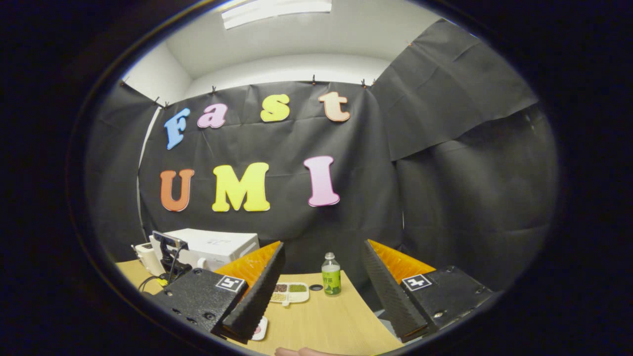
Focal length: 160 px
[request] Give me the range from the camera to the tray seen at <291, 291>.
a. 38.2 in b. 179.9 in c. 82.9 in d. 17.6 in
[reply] d
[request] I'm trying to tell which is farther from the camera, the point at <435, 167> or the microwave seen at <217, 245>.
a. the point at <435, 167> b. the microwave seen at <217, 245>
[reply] a
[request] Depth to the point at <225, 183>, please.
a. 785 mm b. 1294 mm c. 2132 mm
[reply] a
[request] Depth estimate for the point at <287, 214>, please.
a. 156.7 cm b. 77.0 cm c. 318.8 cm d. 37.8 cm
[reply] b
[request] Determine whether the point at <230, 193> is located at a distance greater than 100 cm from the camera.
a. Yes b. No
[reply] b
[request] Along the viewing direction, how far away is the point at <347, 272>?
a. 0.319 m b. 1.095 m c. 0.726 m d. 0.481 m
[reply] c
